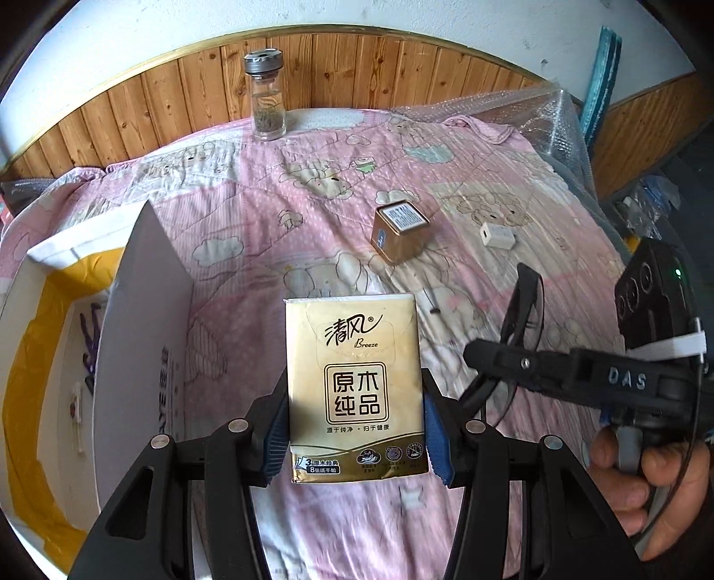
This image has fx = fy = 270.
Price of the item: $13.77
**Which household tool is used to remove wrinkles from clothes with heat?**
An iron

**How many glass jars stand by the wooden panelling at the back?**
One jar

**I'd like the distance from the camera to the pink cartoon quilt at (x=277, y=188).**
366 millimeters

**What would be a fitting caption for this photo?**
A black two-fingered gripper holds a packet above a quilt-covered surface.

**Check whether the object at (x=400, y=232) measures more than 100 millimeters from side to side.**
No

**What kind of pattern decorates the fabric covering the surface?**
The fabric has a pattern of cartoon animals and clouds.

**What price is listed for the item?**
The listed price is $13.77.

